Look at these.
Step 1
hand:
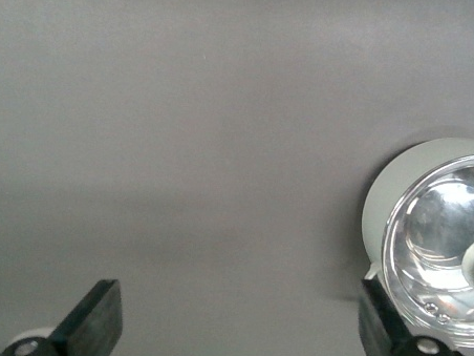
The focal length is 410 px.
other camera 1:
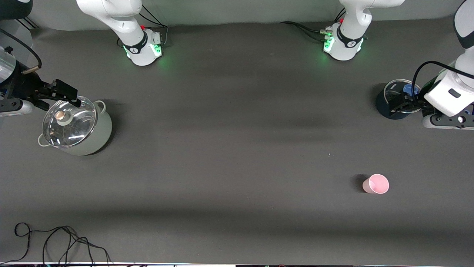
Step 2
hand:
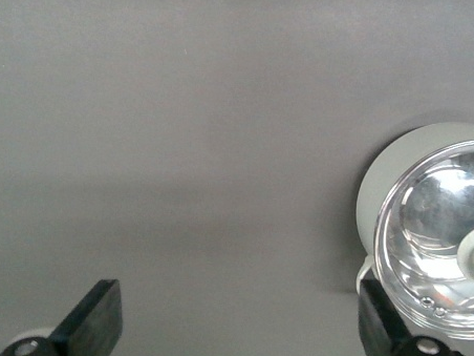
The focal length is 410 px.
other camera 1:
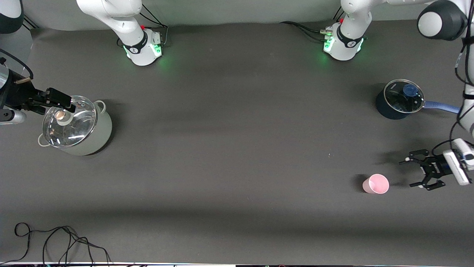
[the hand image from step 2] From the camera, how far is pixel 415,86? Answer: Roughly 543 mm.
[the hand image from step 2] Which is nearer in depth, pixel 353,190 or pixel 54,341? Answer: It's pixel 54,341.
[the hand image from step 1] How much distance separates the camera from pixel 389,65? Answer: It's roughly 562 mm from the lens.
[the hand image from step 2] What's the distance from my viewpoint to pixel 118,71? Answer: The camera is 583 mm from pixel 118,71.
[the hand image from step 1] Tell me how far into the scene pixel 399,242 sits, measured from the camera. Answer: Roughly 563 mm.
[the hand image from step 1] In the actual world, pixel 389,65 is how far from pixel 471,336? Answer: That's roughly 369 mm.
